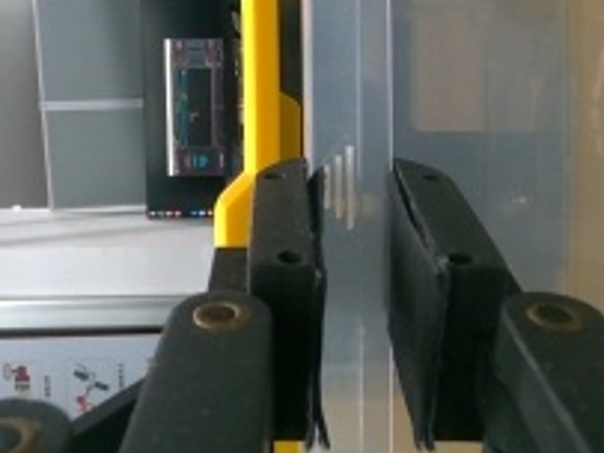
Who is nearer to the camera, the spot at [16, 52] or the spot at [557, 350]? spot at [557, 350]
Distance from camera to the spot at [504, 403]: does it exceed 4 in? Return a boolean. False
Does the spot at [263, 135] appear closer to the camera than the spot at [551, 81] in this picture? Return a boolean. False
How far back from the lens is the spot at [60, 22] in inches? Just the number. 78.8
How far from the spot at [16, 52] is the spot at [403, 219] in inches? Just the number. 154.5
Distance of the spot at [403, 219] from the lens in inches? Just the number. 3.5
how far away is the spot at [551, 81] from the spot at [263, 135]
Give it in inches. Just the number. 2.7
